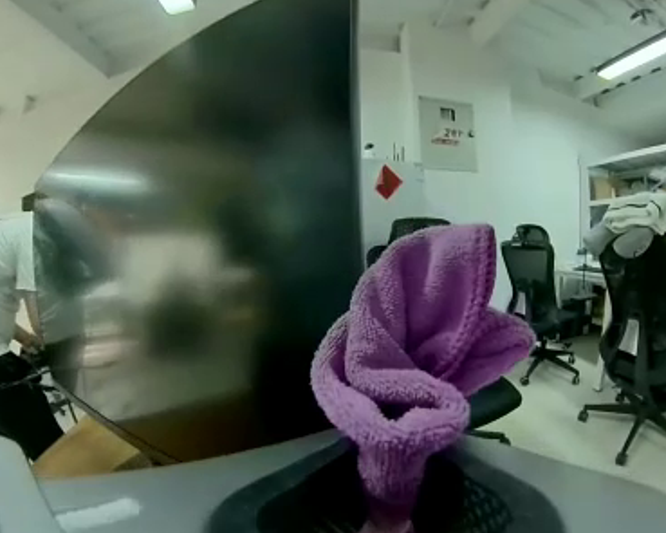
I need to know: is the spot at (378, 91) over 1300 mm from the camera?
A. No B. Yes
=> B
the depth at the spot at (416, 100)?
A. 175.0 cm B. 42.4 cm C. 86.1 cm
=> A
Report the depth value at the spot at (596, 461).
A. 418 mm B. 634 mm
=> B
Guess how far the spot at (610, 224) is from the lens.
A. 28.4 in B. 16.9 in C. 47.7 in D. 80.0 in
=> A
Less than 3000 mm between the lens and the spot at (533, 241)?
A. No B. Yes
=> B
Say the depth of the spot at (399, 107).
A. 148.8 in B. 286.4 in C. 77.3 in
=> C
